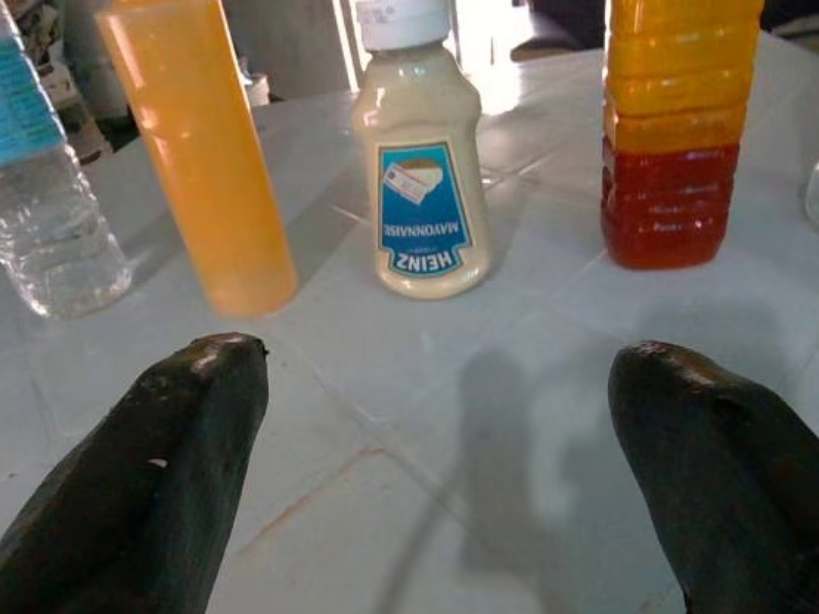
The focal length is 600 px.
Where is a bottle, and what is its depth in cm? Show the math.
Location: (416, 109)
Edges: (365, 147), (474, 140)
Size in the image = √((474 − 365)² + (147 − 140)²) = 109 px
Actual size ≈ 4.8 cm
Distance from the camera = focal length × actual size ÷ size in the image = 600 × 4.8 ÷ 109 = 26.4 cm
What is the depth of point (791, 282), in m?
0.263
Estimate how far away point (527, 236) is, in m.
0.333
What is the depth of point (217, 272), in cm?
30.4
